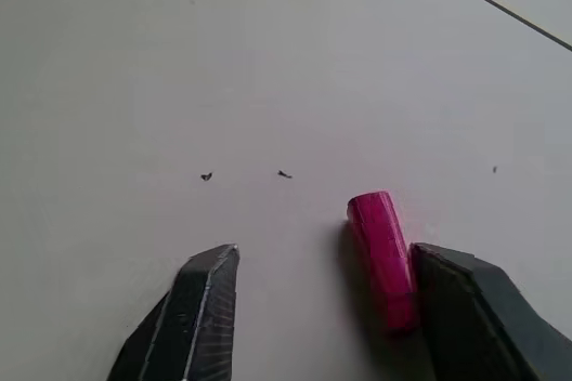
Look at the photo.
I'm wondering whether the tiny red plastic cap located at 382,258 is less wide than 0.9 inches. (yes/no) Yes
